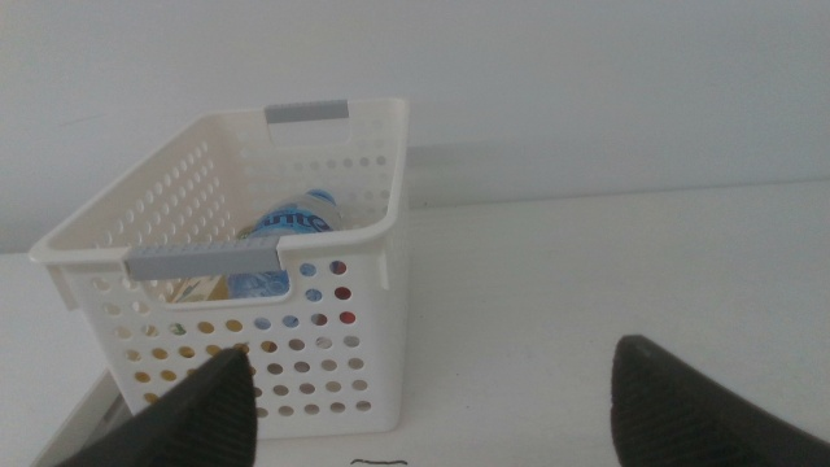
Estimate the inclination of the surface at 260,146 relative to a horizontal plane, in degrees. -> 88
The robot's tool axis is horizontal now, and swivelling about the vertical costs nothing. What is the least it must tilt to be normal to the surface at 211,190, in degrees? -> 0
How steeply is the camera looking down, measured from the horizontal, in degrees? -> 27
